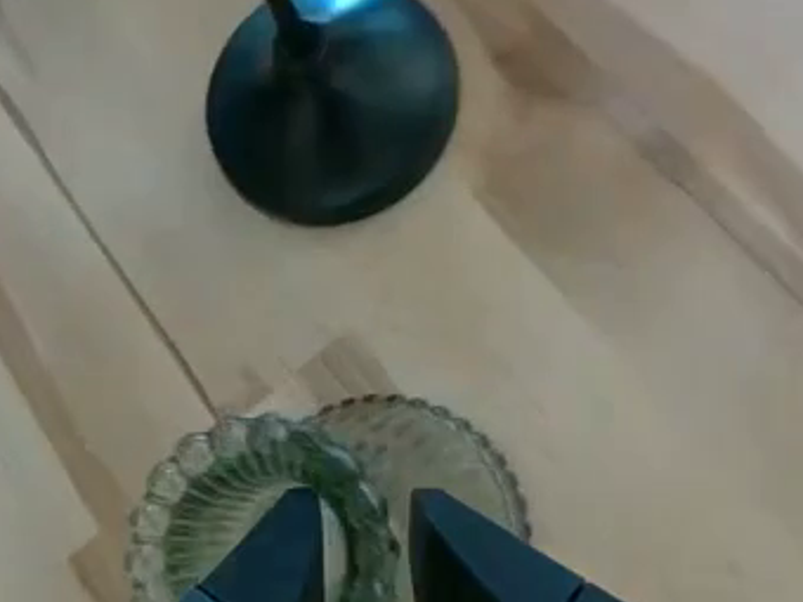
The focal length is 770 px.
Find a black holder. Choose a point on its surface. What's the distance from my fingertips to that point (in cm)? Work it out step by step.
Where the fingertips would meet: at (382, 529), depth ≈ 10.9 cm
Black holder: at (336, 74), depth ≈ 18.6 cm
Ahead = object depth - fingertip depth = 18.6 - 10.9 = 7.7 cm
Right of the fingertips ≈ -0.4 cm
Down from the fingertips ≈ -9.7 cm
Straight-line distance = √(ahead² + right² + down²) = √(7.7² + (-0.4)² + (-9.7)²) = 12.4 cm
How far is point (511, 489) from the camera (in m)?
0.176
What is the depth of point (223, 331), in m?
0.206
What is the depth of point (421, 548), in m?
0.100
